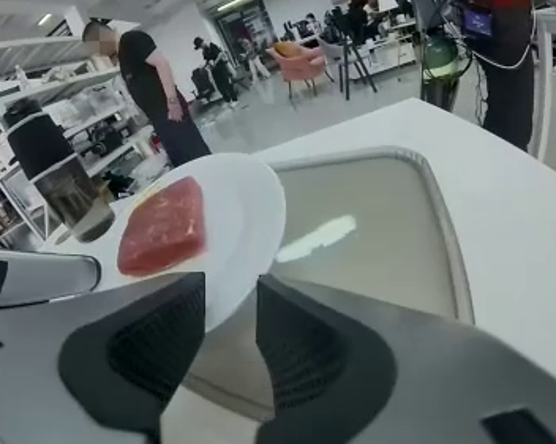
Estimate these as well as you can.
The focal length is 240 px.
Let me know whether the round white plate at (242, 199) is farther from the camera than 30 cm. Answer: No
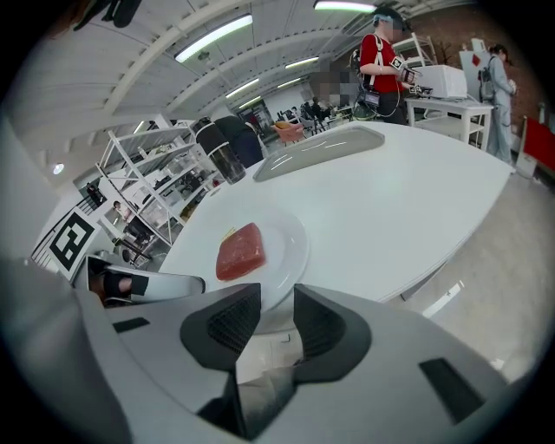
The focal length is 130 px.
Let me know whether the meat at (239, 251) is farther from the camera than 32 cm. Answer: No
